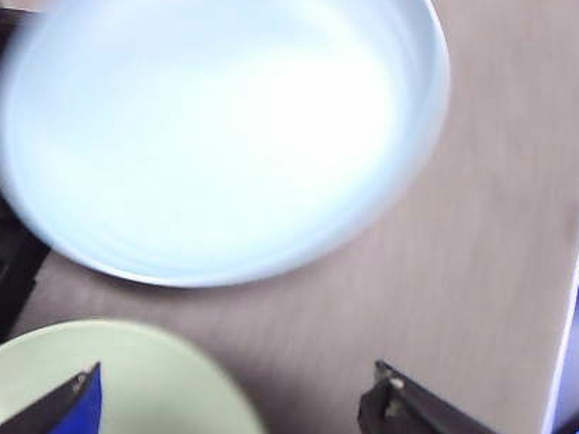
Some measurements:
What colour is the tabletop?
Greyish brown

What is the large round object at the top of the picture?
It is a light blue plate or shallow bowl.

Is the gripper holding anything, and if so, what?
No, the gripper does not appear to be holding anything.

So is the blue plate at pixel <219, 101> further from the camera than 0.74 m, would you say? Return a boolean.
false

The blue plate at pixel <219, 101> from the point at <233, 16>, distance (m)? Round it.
0.05

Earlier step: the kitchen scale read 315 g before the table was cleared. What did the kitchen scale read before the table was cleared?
The kitchen scale read 315 g.

